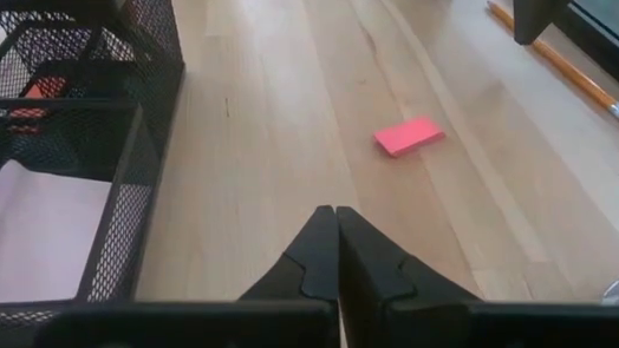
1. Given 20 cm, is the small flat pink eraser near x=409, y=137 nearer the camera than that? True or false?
false
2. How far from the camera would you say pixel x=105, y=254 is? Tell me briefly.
Somewhere near 14.3 cm.
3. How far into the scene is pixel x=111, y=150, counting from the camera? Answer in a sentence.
It's about 20.3 cm away.
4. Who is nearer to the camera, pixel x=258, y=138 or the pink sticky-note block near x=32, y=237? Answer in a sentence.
That's the pink sticky-note block near x=32, y=237.
